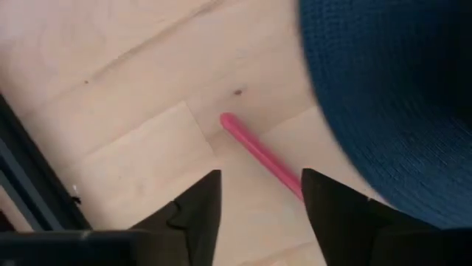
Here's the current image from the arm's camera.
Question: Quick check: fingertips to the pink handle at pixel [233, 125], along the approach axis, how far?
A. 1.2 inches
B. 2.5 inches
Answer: B

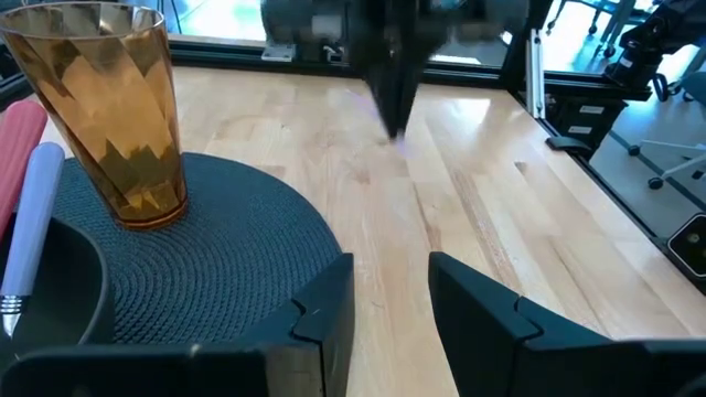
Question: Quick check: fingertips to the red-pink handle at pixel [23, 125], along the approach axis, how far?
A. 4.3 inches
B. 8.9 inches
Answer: A

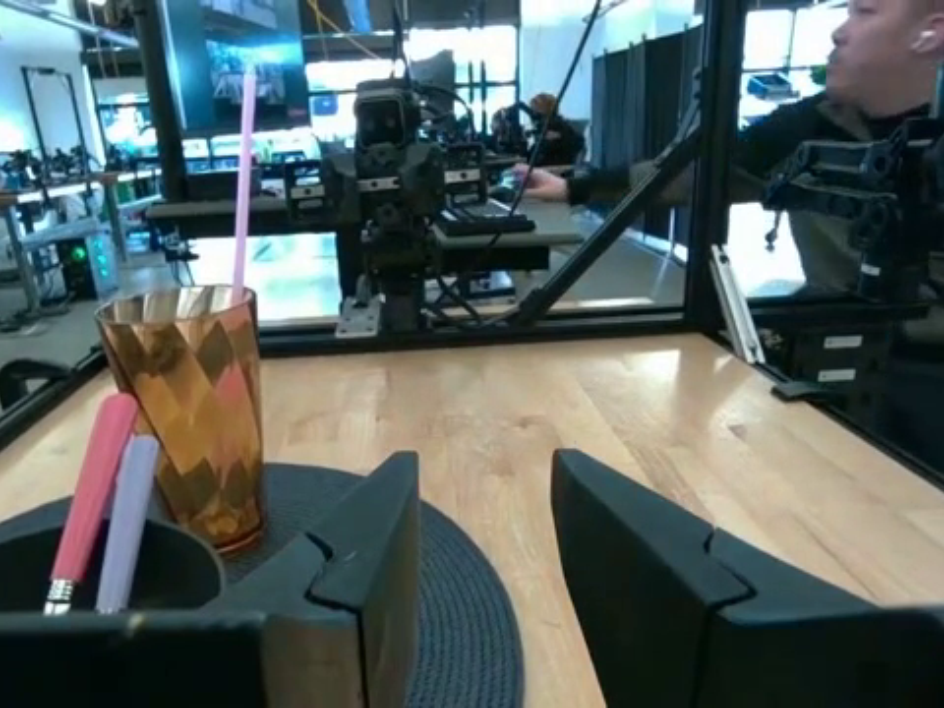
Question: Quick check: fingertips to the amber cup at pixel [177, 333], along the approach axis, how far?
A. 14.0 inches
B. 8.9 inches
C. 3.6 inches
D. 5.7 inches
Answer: B

